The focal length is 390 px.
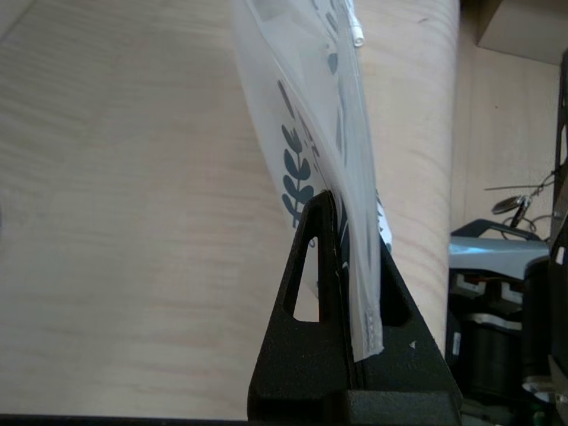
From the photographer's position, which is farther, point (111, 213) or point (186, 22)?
point (186, 22)

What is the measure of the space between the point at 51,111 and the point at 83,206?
0.277ft

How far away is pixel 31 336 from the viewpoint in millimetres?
206

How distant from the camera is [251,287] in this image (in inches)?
8.69

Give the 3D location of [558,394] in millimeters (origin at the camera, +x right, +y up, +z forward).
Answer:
(284, -188, 379)

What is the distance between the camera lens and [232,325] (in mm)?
211

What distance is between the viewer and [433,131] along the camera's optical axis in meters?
0.279

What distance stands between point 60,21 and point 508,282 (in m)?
0.885

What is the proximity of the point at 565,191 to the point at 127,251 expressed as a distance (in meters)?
0.513

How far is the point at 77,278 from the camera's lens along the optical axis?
22.0cm

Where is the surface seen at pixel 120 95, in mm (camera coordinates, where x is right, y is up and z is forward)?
(-118, 85, 283)

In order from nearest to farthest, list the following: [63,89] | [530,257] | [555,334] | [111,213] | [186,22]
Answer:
[111,213], [63,89], [186,22], [555,334], [530,257]

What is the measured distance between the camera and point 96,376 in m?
0.197

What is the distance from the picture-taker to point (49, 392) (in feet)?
0.635

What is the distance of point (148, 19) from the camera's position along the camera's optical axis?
0.322 m

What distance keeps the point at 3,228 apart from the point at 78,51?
15.0cm

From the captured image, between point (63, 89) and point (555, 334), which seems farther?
point (555, 334)

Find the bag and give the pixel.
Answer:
[323, 118]
